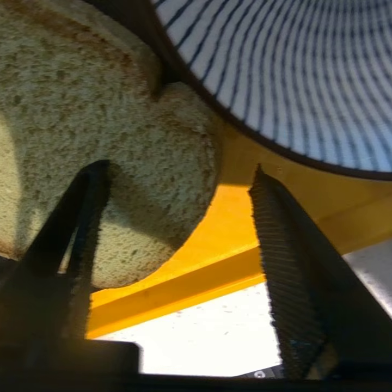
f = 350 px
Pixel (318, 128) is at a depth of 8.6 cm.
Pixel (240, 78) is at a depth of 8.1 cm.
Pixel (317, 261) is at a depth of 8.8 cm.
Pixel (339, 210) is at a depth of 16.8 cm.
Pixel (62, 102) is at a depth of 10.5 cm.
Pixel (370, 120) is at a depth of 9.1 cm.
